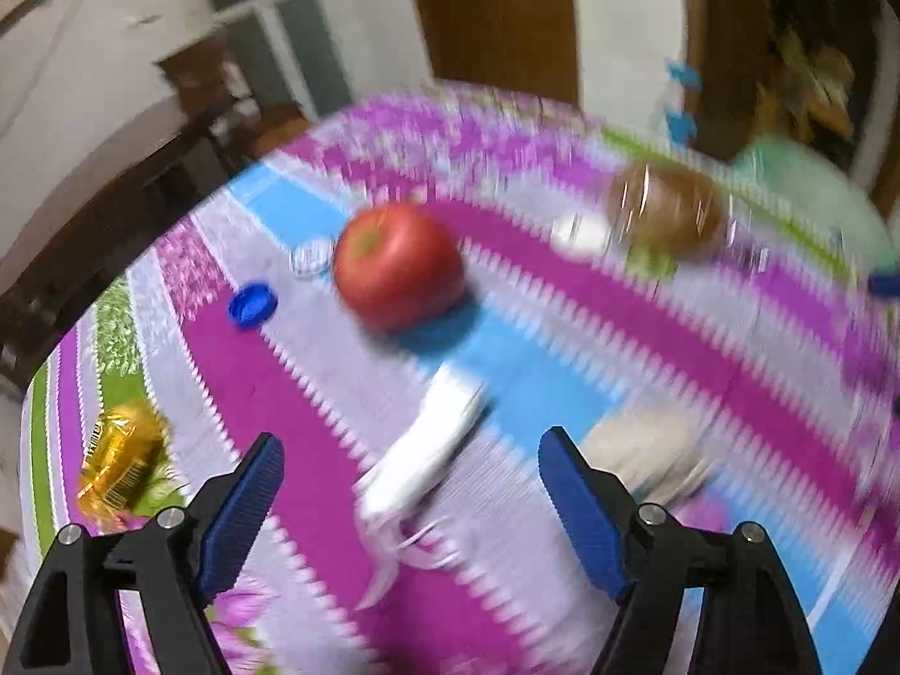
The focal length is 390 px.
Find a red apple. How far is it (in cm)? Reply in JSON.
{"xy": [400, 265], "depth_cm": 20.4}
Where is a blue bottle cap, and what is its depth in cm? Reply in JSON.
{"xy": [252, 305], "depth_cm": 28.8}
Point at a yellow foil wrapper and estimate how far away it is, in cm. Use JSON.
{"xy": [120, 459], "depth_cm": 20.4}
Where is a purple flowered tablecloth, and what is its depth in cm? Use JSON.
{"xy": [696, 332], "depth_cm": 19.6}
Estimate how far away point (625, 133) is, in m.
0.33
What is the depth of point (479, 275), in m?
0.26
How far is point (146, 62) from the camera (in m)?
1.26
